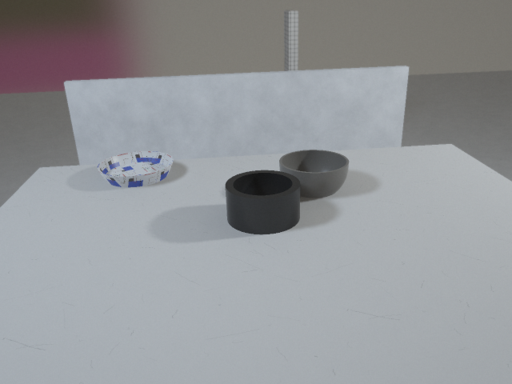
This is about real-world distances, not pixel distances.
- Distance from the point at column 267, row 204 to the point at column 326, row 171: 7.9 in
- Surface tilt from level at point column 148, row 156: 65 degrees
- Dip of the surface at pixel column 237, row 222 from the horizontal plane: 90 degrees
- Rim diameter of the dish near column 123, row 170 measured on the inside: 4.7 in
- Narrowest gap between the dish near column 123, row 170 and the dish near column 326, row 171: 7.1 in
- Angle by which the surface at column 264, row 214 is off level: 90 degrees
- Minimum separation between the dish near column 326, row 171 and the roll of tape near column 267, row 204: 0.8 in
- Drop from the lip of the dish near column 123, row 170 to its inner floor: 0.7 in
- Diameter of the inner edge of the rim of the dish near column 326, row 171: 3.7 in
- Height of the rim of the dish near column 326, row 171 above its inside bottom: 1.6 in
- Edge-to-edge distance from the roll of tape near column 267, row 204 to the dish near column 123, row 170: 6.1 in
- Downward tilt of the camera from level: 24 degrees
